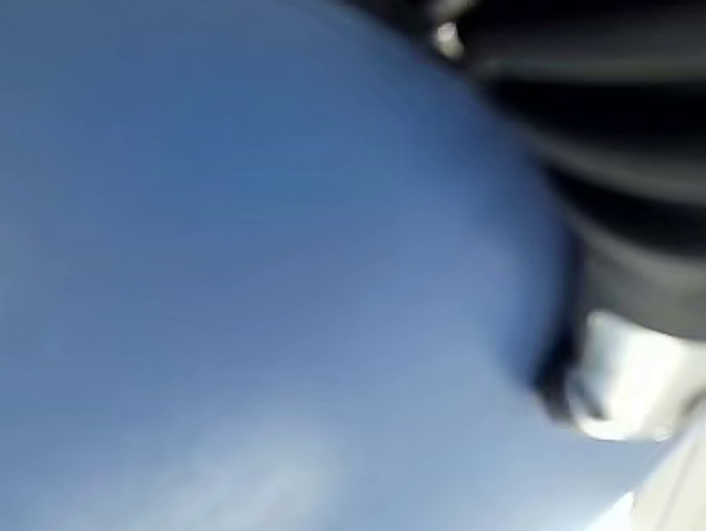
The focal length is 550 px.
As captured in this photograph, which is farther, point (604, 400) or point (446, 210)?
point (604, 400)

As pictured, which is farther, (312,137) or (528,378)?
(528,378)

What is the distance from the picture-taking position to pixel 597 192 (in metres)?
0.062

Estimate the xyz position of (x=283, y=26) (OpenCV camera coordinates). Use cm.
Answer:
(-0.8, -2.8, 7.2)

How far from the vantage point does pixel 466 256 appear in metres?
0.090

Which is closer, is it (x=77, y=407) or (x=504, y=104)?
(x=504, y=104)

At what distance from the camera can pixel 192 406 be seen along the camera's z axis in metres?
0.091

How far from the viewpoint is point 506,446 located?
114mm

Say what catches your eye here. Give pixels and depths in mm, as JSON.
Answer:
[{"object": "dark ribbed cover", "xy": [679, 110], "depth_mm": 50}]

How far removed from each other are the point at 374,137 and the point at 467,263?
27 mm

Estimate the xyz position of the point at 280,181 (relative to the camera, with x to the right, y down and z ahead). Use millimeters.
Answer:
(-10, -11, 77)

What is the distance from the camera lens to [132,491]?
0.288 ft

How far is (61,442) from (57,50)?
5.6cm

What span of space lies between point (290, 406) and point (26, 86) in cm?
6.0

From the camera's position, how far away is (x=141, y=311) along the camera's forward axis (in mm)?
81

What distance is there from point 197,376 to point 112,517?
0.027 metres

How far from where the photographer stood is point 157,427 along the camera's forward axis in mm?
89

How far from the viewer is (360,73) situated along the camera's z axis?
0.241 feet
